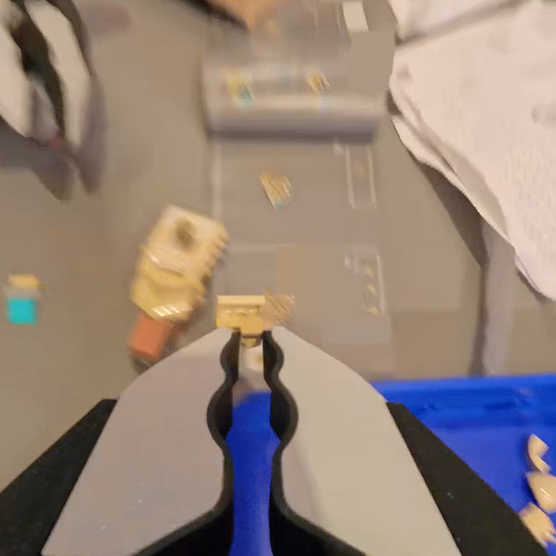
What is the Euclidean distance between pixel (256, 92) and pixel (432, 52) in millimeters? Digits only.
154

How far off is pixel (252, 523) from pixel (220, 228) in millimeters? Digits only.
181

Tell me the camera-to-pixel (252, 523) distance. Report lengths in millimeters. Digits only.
228

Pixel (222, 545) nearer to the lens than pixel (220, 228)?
yes

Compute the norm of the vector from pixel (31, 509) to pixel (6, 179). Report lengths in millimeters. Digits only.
320

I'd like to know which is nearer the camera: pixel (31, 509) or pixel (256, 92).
pixel (31, 509)

